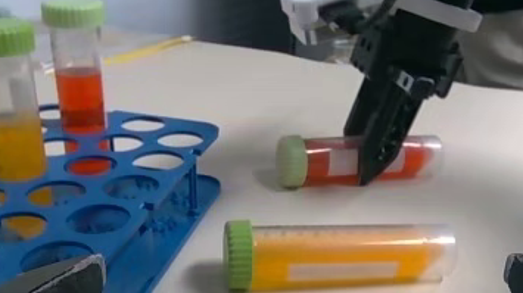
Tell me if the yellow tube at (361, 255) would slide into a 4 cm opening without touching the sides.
Yep.
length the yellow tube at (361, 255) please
Measured end to end, the yellow tube at (361, 255) is approximately 11.6 cm.
